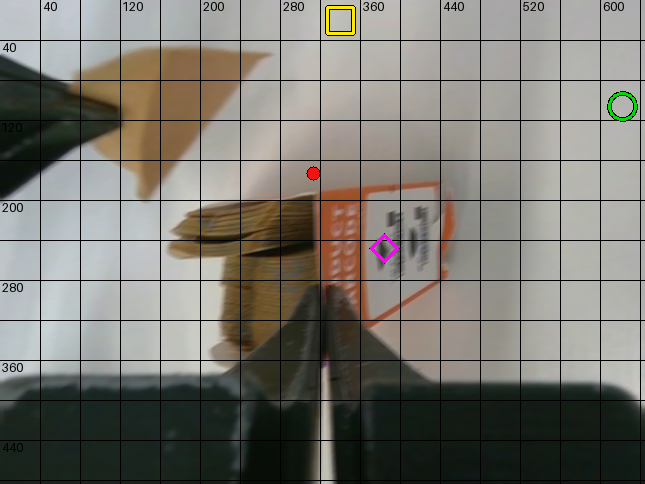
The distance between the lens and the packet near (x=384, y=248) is 17.7 centimetres.
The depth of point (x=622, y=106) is 23.5 centimetres.
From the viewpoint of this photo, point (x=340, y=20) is 32.9 centimetres away.
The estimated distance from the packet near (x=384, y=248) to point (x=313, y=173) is 15.3 centimetres.
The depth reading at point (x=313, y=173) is 31.9 centimetres.
